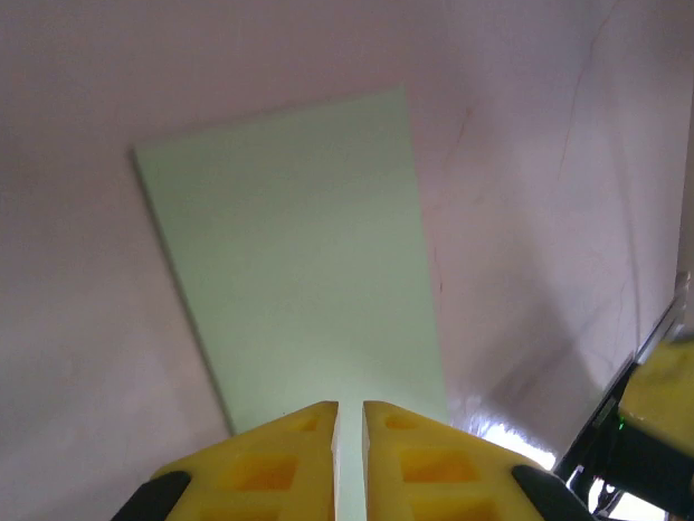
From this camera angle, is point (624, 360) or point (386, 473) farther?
point (624, 360)

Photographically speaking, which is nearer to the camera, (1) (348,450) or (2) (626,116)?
(1) (348,450)

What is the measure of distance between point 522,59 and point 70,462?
23.7cm

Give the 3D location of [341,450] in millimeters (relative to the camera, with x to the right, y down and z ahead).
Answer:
(-2, 71, 165)

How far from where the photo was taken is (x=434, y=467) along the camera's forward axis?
72 mm

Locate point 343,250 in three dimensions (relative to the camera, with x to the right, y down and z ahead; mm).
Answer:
(-1, -3, 151)

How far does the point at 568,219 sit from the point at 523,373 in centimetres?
10.1

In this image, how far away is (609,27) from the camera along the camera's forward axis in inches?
11.04

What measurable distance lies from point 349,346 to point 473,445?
0.09 m

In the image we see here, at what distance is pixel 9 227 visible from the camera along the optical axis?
0.09m

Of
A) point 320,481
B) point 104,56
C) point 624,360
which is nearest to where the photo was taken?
point 320,481

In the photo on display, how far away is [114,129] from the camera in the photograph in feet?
0.32

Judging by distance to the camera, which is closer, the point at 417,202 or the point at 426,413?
the point at 417,202

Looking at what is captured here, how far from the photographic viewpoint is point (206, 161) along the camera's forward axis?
0.373ft

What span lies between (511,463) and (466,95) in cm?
15.9

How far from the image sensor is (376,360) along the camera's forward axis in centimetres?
17.1

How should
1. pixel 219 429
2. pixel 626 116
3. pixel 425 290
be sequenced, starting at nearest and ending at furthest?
pixel 219 429 < pixel 425 290 < pixel 626 116

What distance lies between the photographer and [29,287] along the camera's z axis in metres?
0.09

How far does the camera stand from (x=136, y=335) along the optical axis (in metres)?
0.11

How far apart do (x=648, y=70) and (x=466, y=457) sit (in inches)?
15.60

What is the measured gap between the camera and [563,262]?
283 millimetres

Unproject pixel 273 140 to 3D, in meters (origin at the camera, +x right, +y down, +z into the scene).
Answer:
(-0.021, -0.035, 0.126)

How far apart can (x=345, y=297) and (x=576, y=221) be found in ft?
0.67
